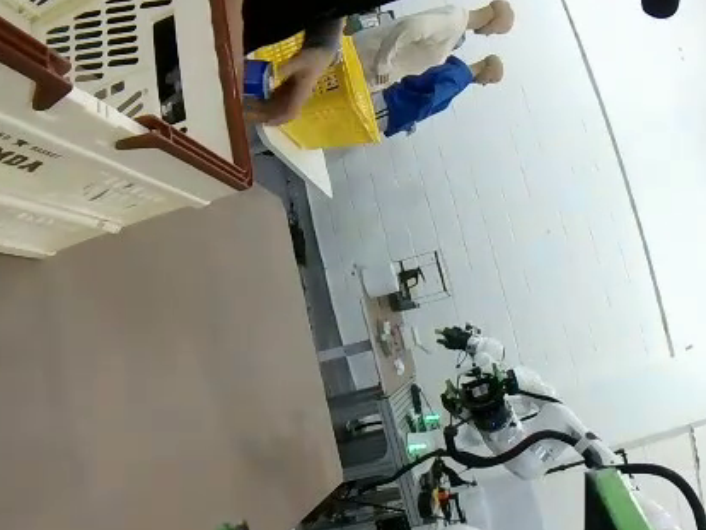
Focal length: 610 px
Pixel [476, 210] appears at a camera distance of 15 ft.
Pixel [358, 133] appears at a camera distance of 5 ft.
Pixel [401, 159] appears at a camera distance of 16 ft.
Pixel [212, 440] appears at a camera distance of 2 ft.
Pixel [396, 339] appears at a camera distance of 10 ft.
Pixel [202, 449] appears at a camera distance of 2 ft.
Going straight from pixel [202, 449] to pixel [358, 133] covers 3 ft.
